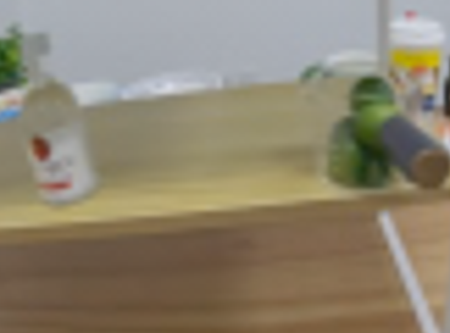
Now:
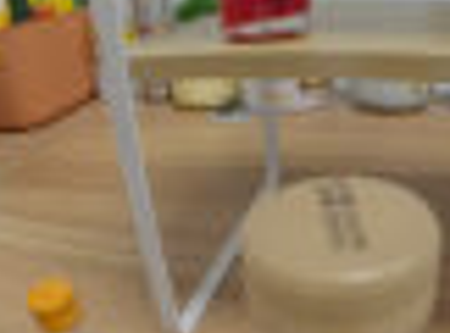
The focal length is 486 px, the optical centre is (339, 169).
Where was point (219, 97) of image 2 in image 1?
out of view
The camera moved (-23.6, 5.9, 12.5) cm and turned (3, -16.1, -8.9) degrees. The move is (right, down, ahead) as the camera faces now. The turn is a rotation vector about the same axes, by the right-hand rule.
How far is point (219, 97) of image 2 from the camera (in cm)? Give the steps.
In image 1: out of view, so can't triangulate
Depth: about 61.5 cm
